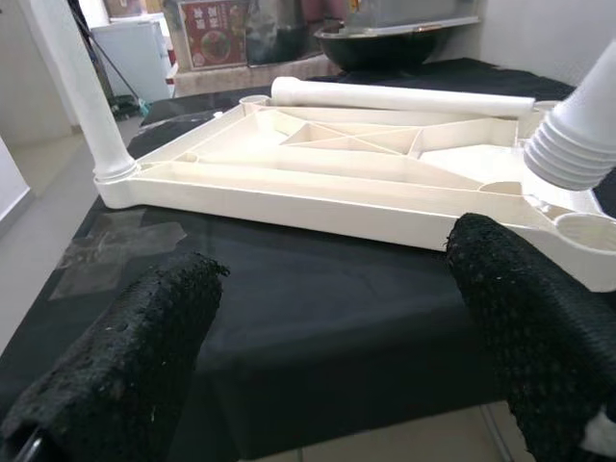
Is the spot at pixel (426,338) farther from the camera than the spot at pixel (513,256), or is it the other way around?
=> The spot at pixel (426,338)
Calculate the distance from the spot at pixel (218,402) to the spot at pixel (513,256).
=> Approx. 23.7 cm
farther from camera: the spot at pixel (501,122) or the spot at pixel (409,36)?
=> The spot at pixel (409,36)
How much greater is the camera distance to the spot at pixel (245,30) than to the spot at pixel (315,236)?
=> Approx. 74.5 cm
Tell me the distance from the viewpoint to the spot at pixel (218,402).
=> Approx. 26.1 cm
